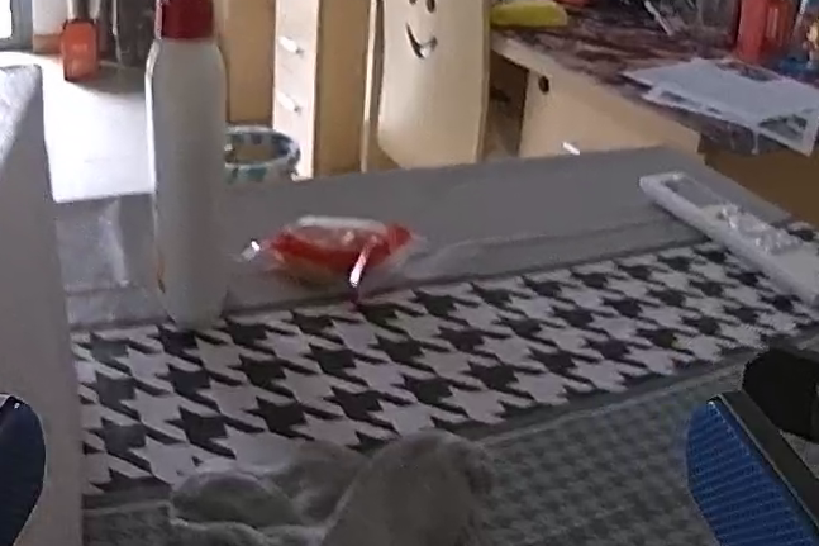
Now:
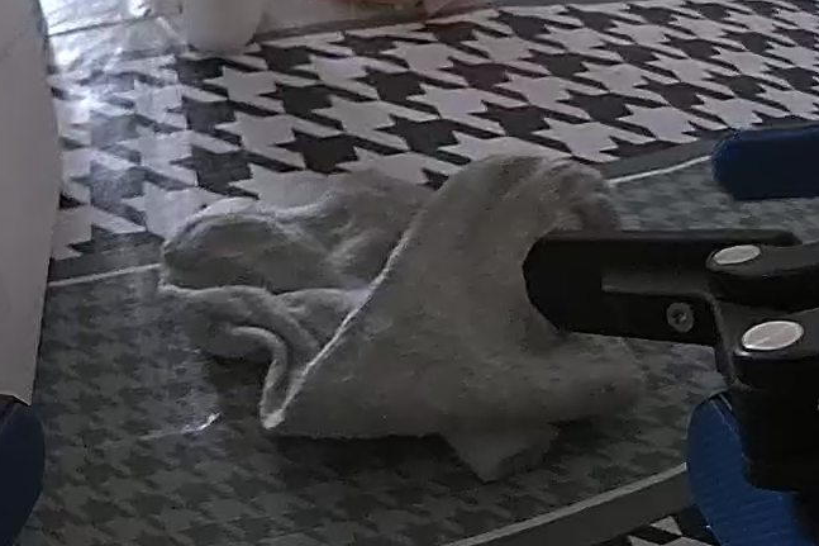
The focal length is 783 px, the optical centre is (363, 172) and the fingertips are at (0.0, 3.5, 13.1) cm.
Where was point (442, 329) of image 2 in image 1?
out of view
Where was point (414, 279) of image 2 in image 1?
[353, 521]
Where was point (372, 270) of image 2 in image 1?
[323, 513]
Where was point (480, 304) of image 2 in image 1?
[398, 536]
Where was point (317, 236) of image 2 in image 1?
[282, 488]
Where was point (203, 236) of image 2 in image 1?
[203, 487]
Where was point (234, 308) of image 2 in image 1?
[229, 538]
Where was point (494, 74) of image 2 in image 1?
[410, 349]
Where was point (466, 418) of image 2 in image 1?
out of view
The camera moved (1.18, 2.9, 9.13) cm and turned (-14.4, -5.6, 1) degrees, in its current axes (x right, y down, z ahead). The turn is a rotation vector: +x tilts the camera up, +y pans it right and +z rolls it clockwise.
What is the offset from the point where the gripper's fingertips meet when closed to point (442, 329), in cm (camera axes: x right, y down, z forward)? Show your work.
In image 1: out of view, so can't triangulate
Estimated depth ≈ 17.0 cm
Right of the camera = (x - centre x) * depth / focal length = (442 - 363) * 17.0 / 783 = 1.7 cm
Down from the camera = (y - centre y) * depth / focal length = (329 - 172) * 17.0 / 783 = 3.4 cm
From the fingertips = (right, down, depth) - fingertips = (1.7, 3.4, 17.0) - (0.0, 3.5, 13.1) = (1.7, -0.1, 3.9) cm
Would closing now pinch that exact spot? no
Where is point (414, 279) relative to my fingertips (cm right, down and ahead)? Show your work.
In image 1: (353, 521)
Lens distortion: too large to triangulate
Estimated depth ≈ 17.7 cm
Right of the camera = (x - centre x) * depth / focal length = (414 - 363) * 17.7 / 783 = 1.2 cm
Down from the camera = (y - centre y) * depth / focal length = (279 - 172) * 17.7 / 783 = 2.4 cm
From the fingertips = (right, down, depth) - fingertips = (1.2, 2.4, 17.7) - (0.0, 3.5, 13.1) = (1.2, -1.1, 4.6) cm
Would closing now pinch that exact spot? no
